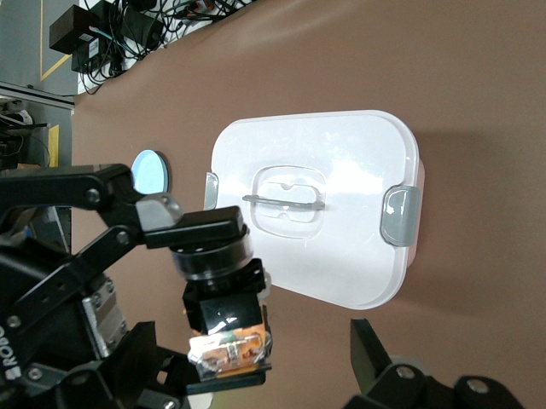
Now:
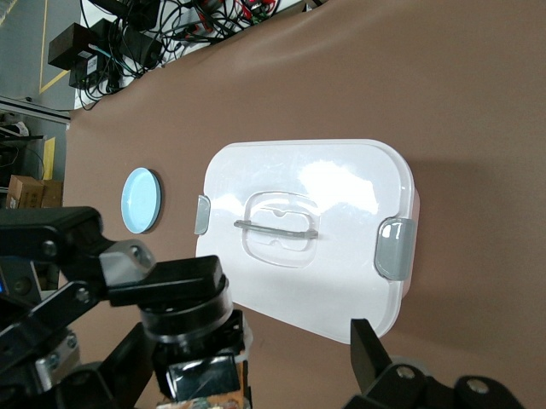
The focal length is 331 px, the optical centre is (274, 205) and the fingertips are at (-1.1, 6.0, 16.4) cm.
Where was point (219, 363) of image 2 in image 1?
[243, 299]
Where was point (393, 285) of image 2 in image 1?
[399, 252]
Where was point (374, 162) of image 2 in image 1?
[379, 132]
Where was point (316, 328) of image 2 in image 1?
[324, 295]
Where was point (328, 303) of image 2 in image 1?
[334, 271]
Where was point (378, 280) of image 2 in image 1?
[384, 247]
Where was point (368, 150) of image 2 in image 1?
[372, 120]
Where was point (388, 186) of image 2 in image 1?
[393, 155]
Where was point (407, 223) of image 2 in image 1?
[412, 191]
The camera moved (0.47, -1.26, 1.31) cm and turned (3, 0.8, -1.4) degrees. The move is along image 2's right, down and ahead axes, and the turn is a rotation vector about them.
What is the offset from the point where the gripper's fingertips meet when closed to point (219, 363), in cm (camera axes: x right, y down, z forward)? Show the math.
Same point in image 1: (243, 299)
Lens distortion: small
Corrected for the turn = (243, 299) rotated by (-3, -0.8, 1.4) degrees = (235, 317)
Shift in y = 317 - 363 = -46 px
Pixels from centre = 317 - 205 = 112 px
Depth = (focal length · move down - pixels from centre · move ahead) / shift = (331 · (-1.26) - 112 · 1.31) / (-46) = (-417.06 - 146.72) / (-46) = -563.78 / (-46) = 12.3 cm
Right of the camera = (x - centre x) · depth / focal length = (219 - 274) · 12.3 / 331 = -2.0 cm
Down from the camera = (y - centre y) · depth / focal length = (363 - 205) · 12.3 / 331 = 5.9 cm
From the fingertips = (right, down, depth) - fingertips = (-2.0, 5.9, 12.3) - (-1.1, 6.0, 16.4) = (-0.9, -0.1, -4.1) cm
Between the fingers? maybe
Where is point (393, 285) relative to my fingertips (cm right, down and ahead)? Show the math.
Same point in image 1: (399, 252)
Lens distortion: small, but the point shifts too little to triangulate reliably
Depth ≈ 34.9 cm
Right of the camera = (x - centre x) · depth / focal length = (393 - 274) · 34.9 / 331 = 12.5 cm
Down from the camera = (y - centre y) · depth / focal length = (285 - 205) · 34.9 / 331 = 8.4 cm
From the fingertips = (right, down, depth) - fingertips = (12.5, 8.4, 34.9) - (-1.1, 6.0, 16.4) = (13.6, 2.4, 18.5) cm
Between the fingers? no
